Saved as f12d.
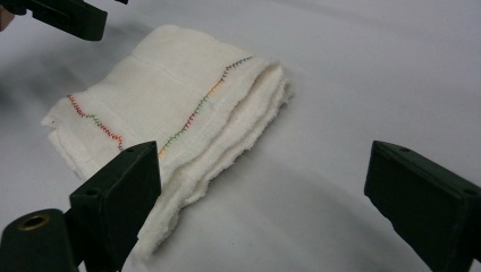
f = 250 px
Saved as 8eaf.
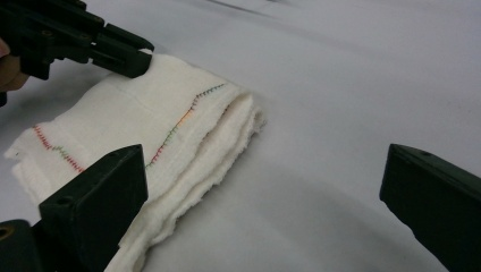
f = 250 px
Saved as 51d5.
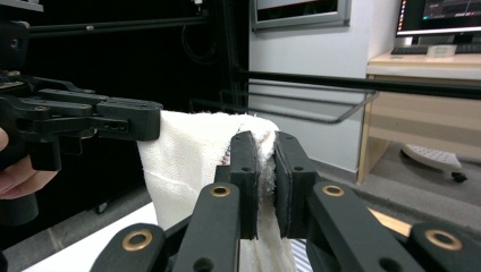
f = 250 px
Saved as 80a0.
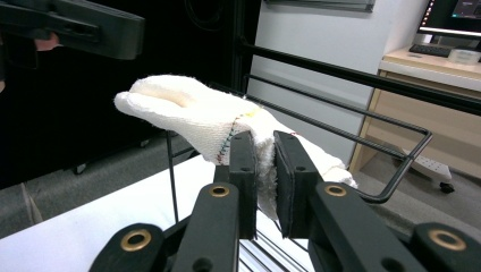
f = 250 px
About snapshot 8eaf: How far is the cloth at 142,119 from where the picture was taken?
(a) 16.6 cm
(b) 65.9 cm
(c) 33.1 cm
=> (a)
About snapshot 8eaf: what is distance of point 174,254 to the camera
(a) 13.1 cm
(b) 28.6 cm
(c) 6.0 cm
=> (a)
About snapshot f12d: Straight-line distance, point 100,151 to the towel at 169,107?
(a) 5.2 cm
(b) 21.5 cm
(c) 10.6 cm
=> (a)
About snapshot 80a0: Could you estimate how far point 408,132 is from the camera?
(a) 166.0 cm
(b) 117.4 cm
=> (b)
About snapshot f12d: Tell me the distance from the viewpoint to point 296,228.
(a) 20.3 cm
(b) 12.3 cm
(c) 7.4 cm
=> (b)
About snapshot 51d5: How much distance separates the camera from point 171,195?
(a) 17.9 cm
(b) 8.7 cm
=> (a)
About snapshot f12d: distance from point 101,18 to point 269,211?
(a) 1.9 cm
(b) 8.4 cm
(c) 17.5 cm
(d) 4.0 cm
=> (c)
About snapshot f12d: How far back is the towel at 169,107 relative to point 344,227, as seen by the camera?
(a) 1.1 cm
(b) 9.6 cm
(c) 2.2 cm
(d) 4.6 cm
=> (d)
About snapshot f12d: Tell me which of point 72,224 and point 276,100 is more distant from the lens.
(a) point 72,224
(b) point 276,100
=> (b)
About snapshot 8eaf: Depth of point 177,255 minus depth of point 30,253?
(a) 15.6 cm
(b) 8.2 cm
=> (b)
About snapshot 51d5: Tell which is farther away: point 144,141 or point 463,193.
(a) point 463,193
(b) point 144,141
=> (a)
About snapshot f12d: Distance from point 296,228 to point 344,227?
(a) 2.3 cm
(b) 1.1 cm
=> (a)
